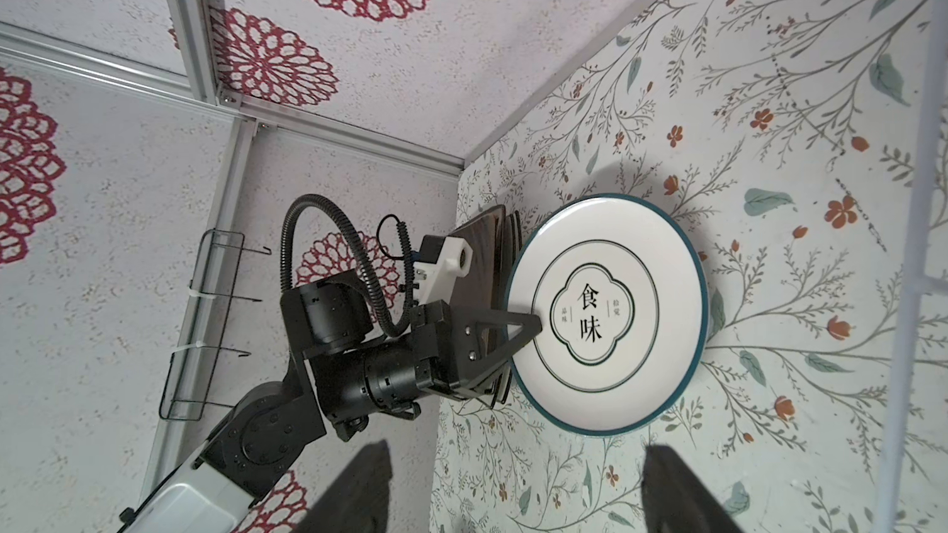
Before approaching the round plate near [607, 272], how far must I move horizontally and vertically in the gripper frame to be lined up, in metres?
right by 0.080, down by 0.106
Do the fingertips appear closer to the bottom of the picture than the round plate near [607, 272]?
yes
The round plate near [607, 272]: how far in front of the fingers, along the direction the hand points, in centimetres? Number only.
24.6
